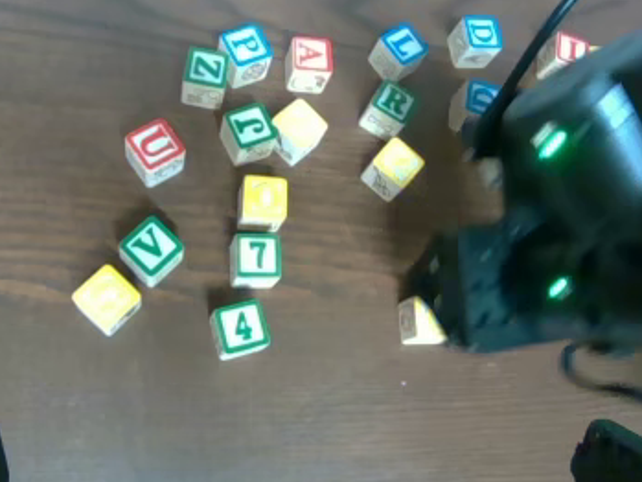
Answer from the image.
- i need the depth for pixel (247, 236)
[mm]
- About 392 millimetres from the camera.
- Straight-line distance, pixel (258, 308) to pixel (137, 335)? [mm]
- Approximately 82 millimetres.
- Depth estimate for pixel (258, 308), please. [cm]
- The camera is 38.0 centimetres from pixel (258, 308).
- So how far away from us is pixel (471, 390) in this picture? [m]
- Its depth is about 0.436 metres.
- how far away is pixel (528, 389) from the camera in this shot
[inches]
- 17.7 inches.
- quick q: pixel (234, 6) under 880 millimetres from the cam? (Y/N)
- Y
